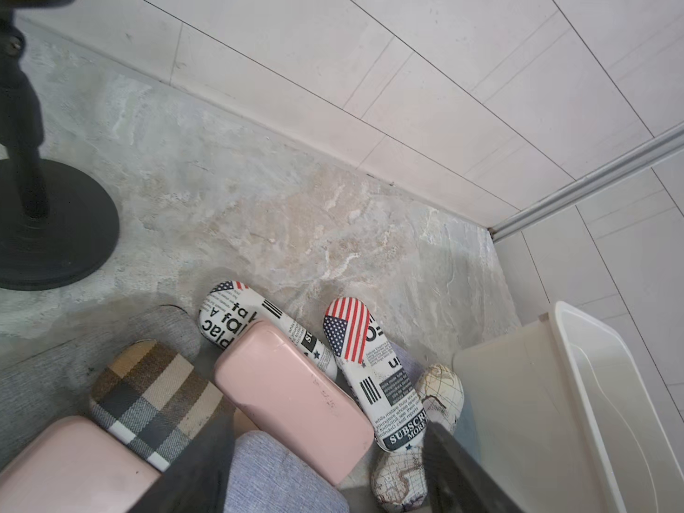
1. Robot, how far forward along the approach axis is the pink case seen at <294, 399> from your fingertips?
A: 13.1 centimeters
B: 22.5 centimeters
A
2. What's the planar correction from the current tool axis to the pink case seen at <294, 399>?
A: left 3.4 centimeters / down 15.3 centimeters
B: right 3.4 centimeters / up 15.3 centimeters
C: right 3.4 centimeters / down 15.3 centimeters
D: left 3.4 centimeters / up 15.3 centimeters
A
